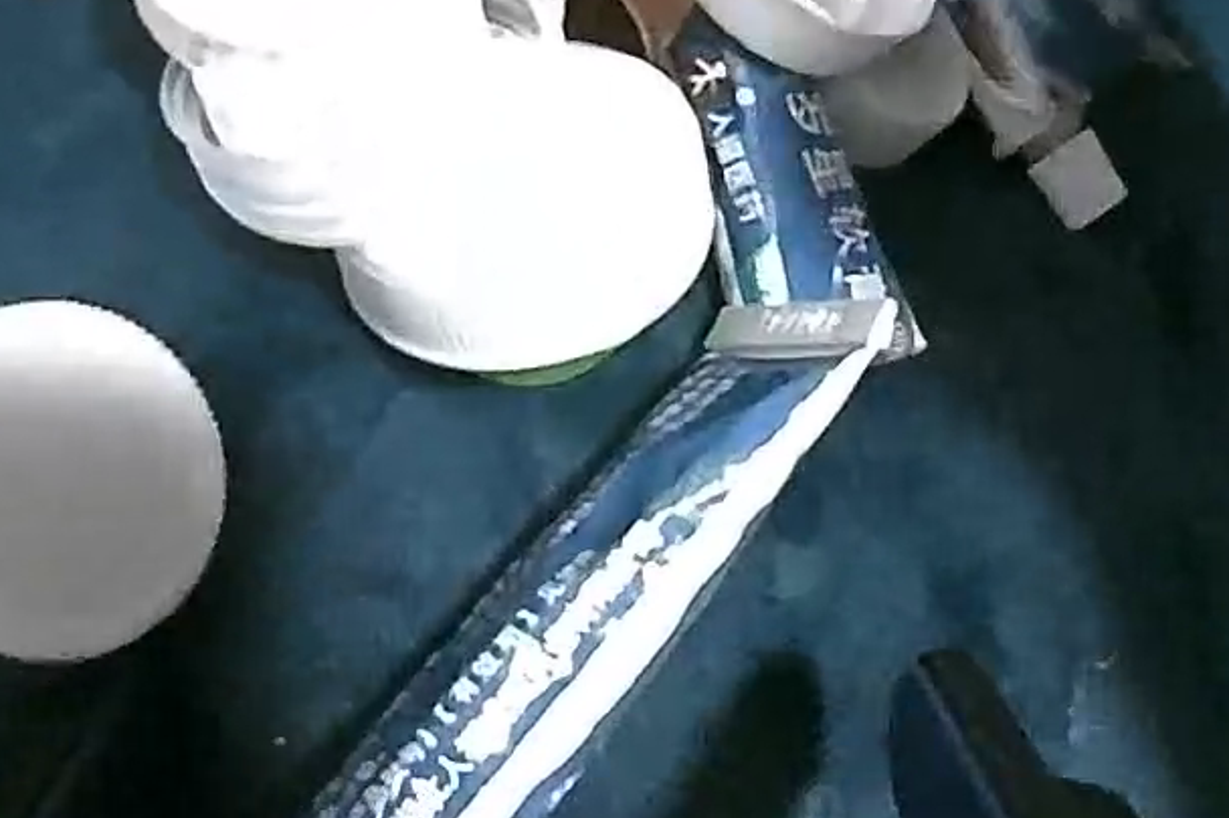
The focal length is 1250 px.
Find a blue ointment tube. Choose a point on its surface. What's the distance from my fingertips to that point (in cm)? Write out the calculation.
Where the fingertips would meet: at (538, 663), depth: about 13.1 cm
Blue ointment tube: at (471, 754), depth: about 10.5 cm
Forward = object depth - fingertip depth = 10.5 - 13.1 = -2.6 cm
Right of the fingertips: about -0.6 cm
Down from the fingertips: about 0.2 cm
Total distance = sqrt(forward^2 + right^2 + down^2) = sqrt((-2.6)^2 + (-0.6)^2 + 0.2^2) = 2.7 cm
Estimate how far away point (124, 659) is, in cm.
10.4
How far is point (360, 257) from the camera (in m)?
0.119
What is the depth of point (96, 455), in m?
0.102
